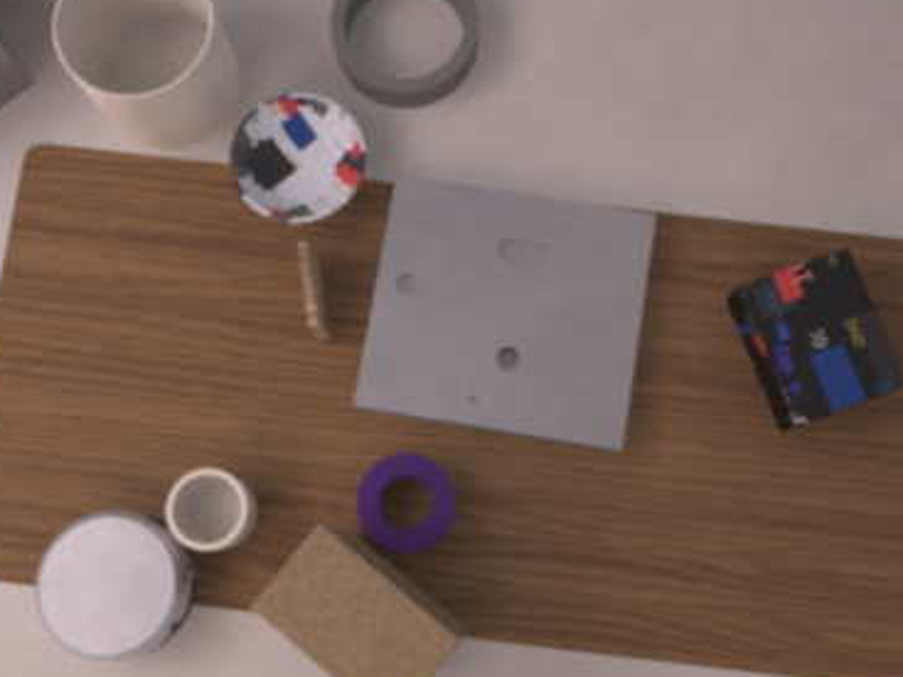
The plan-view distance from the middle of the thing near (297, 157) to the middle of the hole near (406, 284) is 4 in.
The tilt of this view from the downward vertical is 12 degrees.
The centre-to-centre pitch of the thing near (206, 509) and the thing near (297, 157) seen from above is 9 in.
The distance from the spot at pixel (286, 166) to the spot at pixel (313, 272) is 3 in.
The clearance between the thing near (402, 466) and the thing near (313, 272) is 3 in.
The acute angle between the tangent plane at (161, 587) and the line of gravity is 89 degrees.
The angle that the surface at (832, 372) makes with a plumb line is 90 degrees.
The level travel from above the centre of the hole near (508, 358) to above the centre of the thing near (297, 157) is 7 in.
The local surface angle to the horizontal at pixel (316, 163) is 0 degrees.
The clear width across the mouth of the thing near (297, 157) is 3 in.
